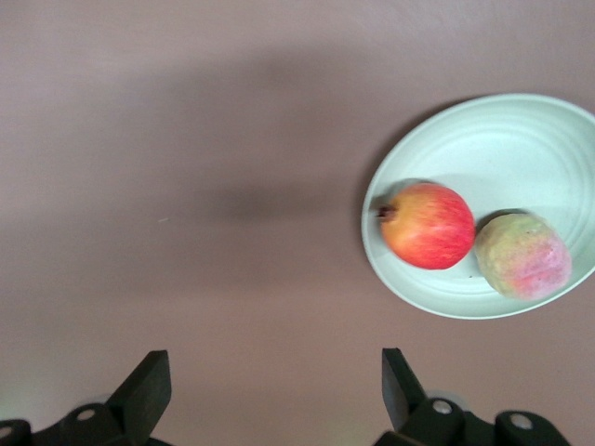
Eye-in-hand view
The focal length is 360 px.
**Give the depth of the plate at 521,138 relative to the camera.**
31.2 cm

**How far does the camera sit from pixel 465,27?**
28.2 cm

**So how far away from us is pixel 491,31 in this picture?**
28.0 cm

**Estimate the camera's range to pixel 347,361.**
46.6 cm

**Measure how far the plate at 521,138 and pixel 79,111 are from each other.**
42.2 cm

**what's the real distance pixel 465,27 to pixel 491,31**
2.0 cm

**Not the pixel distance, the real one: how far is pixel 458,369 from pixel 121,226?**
44.5 cm

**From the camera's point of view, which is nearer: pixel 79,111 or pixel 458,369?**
Pixel 79,111

